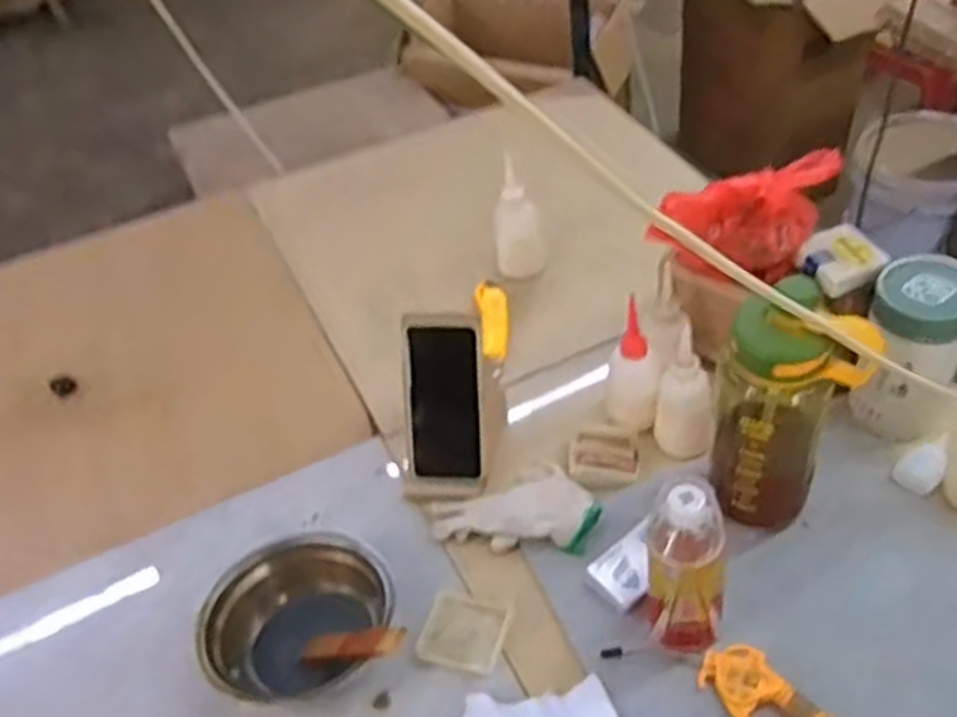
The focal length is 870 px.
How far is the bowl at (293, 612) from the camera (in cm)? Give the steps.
Endpoints: (198, 616), (393, 616)
Physical size ≈ 17.9 cm
Size in pixels = 393 - 198 = 195 px
Depth = focal length × physical size / size in pixels = 870 × 17.9 / 195 = 79.9 cm
